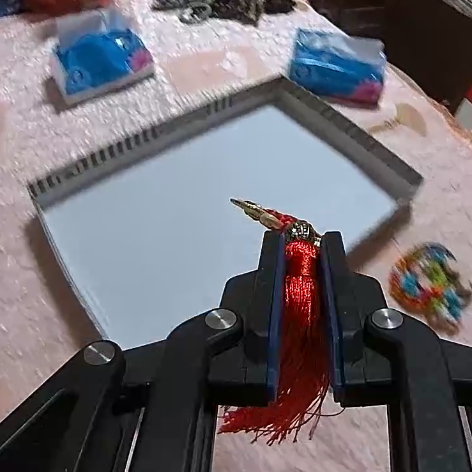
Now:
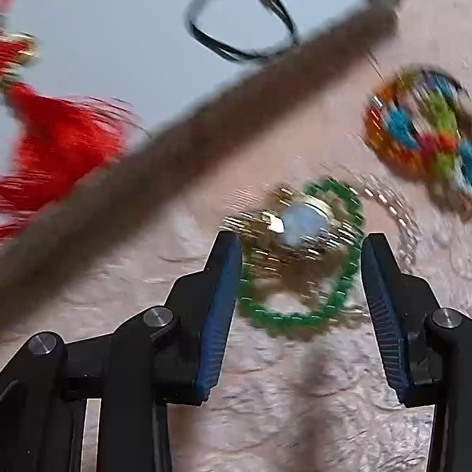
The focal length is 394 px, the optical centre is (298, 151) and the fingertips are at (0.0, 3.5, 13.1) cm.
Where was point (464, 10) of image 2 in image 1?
[458, 189]
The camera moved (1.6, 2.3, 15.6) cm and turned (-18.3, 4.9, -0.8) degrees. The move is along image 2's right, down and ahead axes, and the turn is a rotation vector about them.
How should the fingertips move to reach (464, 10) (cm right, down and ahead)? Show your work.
Same point in image 1: (458, 189)
Lens distortion: too large to triangulate
Estimated depth ≈ 29.2 cm
Right of the camera ≈ 13.8 cm
Down from the camera ≈ -11.8 cm
Offset = (right, down, depth) - fingertips = (13.8, -11.8, 29.2) - (0.0, 3.5, 13.1) = (13.8, -15.3, 16.1) cm
Between the fingers? no
